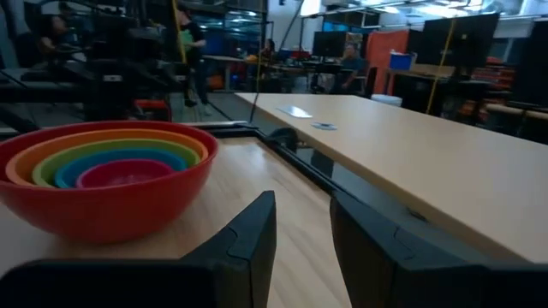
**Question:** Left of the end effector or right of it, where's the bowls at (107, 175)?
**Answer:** Left

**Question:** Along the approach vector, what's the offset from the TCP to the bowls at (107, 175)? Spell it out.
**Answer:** Eleven inches

